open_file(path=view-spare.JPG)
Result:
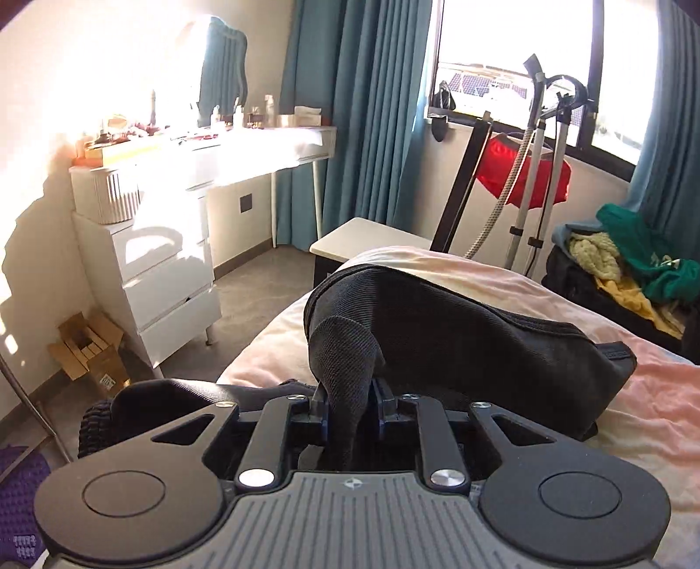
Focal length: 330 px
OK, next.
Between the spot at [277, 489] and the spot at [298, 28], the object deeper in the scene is the spot at [298, 28].
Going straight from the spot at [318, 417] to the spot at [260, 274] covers 1.7 m.
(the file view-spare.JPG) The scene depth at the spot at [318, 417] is 0.1 m.
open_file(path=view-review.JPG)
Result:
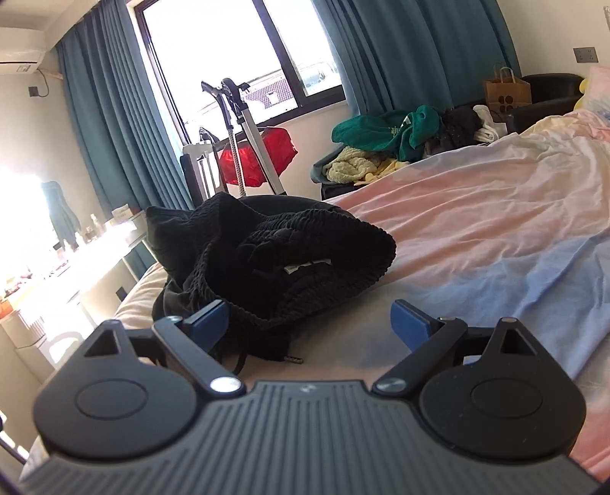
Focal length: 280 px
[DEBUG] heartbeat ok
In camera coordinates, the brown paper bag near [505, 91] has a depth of 1.2 m.
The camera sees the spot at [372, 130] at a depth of 1.4 m.
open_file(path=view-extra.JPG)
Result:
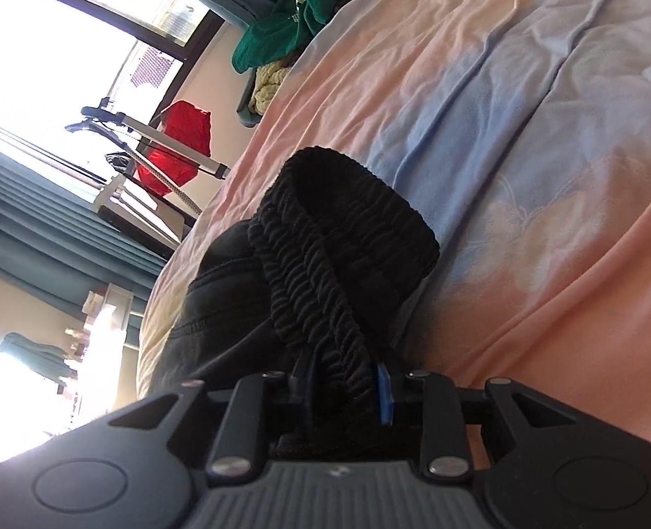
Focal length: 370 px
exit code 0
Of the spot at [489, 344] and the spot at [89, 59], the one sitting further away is the spot at [89, 59].
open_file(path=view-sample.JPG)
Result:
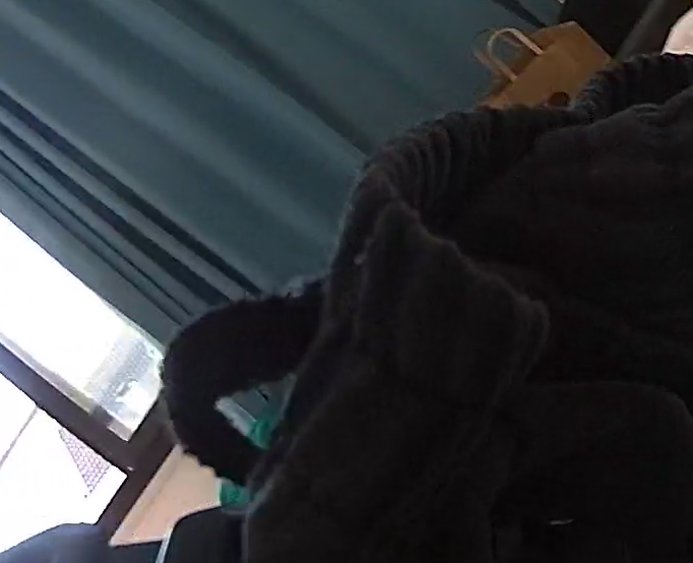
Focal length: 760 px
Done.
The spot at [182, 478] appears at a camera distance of 1.8 m.
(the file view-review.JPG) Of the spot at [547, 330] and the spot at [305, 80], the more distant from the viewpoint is the spot at [305, 80].
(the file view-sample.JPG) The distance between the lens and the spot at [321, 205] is 1.7 m.
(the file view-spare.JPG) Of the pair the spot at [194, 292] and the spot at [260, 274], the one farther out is the spot at [260, 274].
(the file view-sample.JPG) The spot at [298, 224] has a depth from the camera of 1.7 m.
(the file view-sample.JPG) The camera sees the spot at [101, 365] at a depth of 1.8 m.
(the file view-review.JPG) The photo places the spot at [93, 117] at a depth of 1.5 m.
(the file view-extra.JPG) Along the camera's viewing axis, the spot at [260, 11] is 1.4 m out.
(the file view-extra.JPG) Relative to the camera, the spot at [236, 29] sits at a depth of 1.5 m.
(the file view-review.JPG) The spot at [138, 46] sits 1.3 m from the camera.
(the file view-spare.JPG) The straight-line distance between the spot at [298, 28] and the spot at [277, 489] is 2.0 m.
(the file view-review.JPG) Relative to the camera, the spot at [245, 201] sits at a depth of 0.4 m.
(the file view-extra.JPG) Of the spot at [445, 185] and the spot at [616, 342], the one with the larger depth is the spot at [445, 185].
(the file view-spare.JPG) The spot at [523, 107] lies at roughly 1.3 m from the camera.
